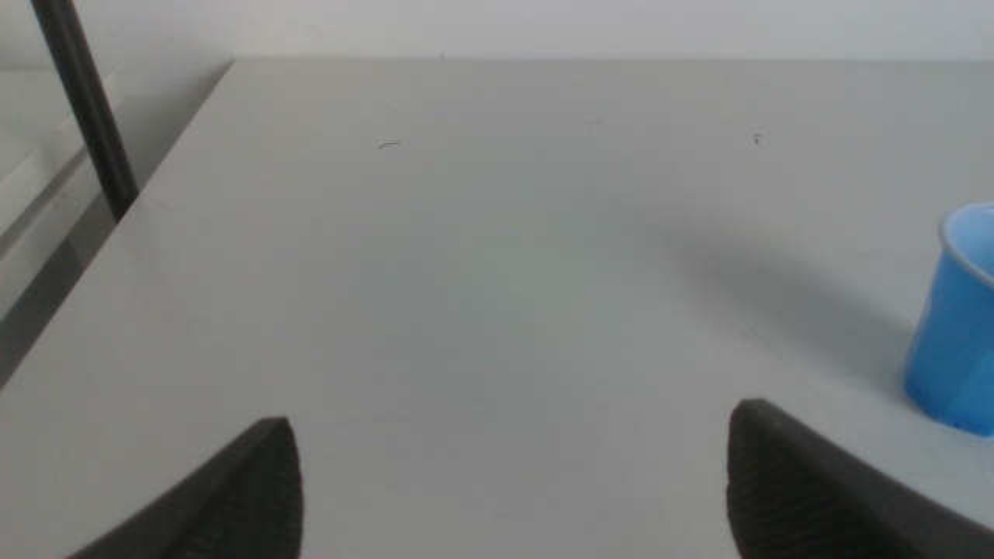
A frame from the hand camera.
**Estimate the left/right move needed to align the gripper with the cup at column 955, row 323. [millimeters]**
173 mm right

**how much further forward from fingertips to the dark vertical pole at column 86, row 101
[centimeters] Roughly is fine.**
approximately 31 cm

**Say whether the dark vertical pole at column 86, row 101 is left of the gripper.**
yes

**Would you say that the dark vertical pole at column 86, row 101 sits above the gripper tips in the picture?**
yes

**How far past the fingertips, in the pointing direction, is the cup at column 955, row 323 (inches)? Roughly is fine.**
approximately 6 in

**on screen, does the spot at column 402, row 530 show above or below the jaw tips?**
below

